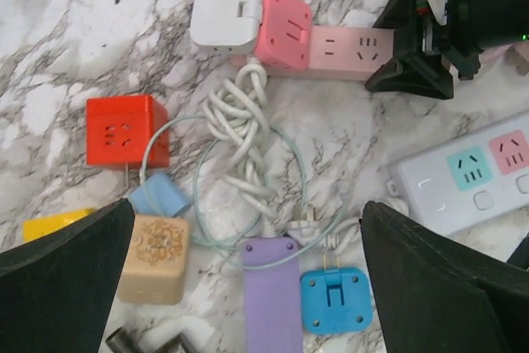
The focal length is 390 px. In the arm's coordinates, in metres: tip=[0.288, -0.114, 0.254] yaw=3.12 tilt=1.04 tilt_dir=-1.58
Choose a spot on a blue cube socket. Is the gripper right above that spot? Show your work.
Blue cube socket: at (335, 294)
Spot straight below the gripper: (265, 222)
Offset right in the image ≈ 0.063 m
Offset up in the image ≈ -0.066 m
Image right, in the arm's axes = (cos(yaw), sin(yaw)) = (cos(3.12), sin(3.12)) = (-1.000, 0.022)
Image up, in the arm's axes = (-sin(yaw), cos(yaw)) = (-0.022, -1.000)
Move = offset right · image right + offset up · image up = 0.063 · (-1.000, 0.022) + (-0.066) · (-0.022, -1.000) = (-0.062, 0.067) m
Target = tip + move = (0.288, -0.114) + (-0.062, 0.067) = (0.226, -0.047) m
Distance to move = √((-0.062)² + 0.067²) = 0.091 m
Lined up (within 0.02 m)? 0.091 ≥ 0.02, so no
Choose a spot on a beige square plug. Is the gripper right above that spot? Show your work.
Beige square plug: at (152, 279)
Spot straight below the gripper: (265, 222)
Offset right in the image ≈ -0.089 m
Offset up in the image ≈ -0.045 m
Image right, in the arm's axes = (cos(yaw), sin(yaw)) = (cos(3.12), sin(3.12)) = (-1.000, 0.022)
Image up, in the arm's axes = (-sin(yaw), cos(yaw)) = (-0.022, -1.000)
Move = offset right · image right + offset up · image up = -0.089 · (-1.000, 0.022) + (-0.045) · (-0.022, -1.000) = (0.090, 0.043) m
Target = tip + move = (0.288, -0.114) + (0.090, 0.043) = (0.378, -0.071) m
Distance to move = √(0.090² + 0.043²) = 0.100 m
Lined up (within 0.02 m)? 0.100 ≥ 0.02, so no
